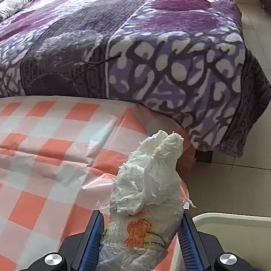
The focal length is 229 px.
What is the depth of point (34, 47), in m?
0.518
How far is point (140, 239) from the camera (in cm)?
10.0
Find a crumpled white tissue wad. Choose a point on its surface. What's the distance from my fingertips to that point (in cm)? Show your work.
Where the fingertips would meet: pixel (144, 223), depth ≈ 12.9 cm
Crumpled white tissue wad: pixel (146, 211), depth ≈ 10.4 cm
Forward = object depth − fingertip depth = 10.4 − 12.9 = -2.5 cm
Right of the fingertips ≈ 0.1 cm
Down from the fingertips ≈ -1.3 cm
Straight-line distance = √(forward² + right² + down²) = √((-2.5)² + 0.1² + (-1.3)²) = 2.8 cm
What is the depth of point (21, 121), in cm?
44.6
